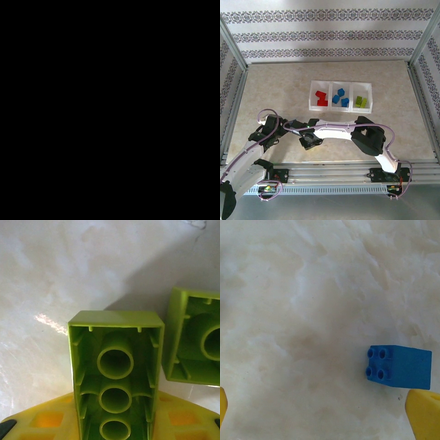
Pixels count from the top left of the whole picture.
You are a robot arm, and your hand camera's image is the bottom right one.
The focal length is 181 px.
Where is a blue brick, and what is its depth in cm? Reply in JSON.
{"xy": [400, 367], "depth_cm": 13.7}
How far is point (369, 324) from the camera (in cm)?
16.9
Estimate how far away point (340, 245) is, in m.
0.167
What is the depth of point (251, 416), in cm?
13.3
